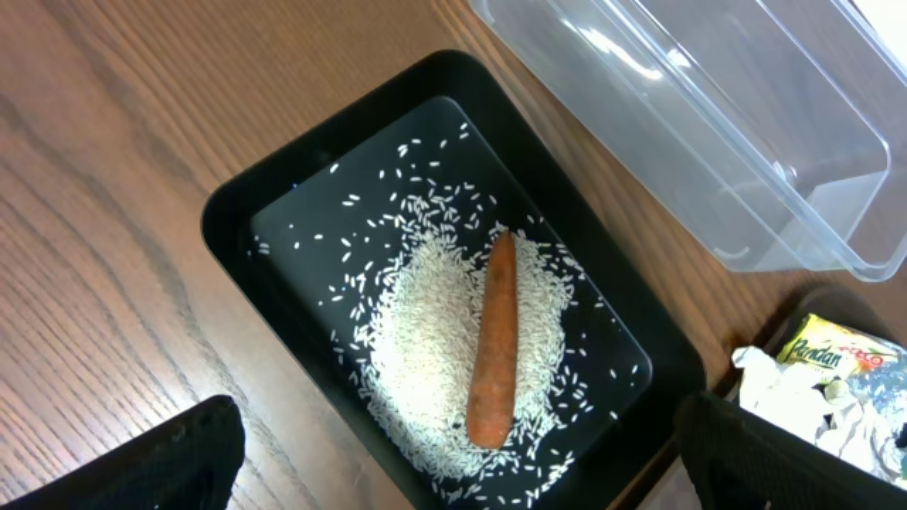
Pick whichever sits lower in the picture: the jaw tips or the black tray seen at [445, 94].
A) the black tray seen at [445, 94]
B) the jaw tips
B) the jaw tips
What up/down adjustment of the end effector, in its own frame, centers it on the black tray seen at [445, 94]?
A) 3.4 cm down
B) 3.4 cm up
B) 3.4 cm up
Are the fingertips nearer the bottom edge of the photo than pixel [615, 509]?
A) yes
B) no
B) no
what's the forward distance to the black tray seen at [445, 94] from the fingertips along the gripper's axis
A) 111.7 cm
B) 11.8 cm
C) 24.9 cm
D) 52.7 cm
C) 24.9 cm
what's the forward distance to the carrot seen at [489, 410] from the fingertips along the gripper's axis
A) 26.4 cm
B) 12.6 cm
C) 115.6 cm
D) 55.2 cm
B) 12.6 cm
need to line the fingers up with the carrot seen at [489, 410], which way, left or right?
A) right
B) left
A) right
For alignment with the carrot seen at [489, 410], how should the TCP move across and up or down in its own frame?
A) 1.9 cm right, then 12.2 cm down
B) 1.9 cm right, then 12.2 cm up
A) 1.9 cm right, then 12.2 cm down
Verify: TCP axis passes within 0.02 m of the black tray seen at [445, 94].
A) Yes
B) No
B) No
